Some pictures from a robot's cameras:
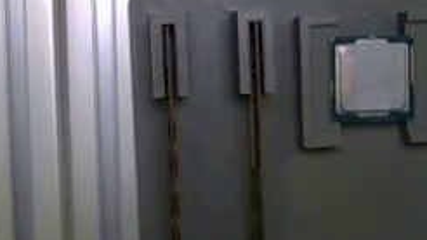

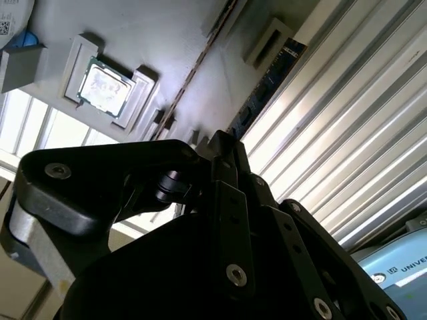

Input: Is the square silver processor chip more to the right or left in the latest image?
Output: left
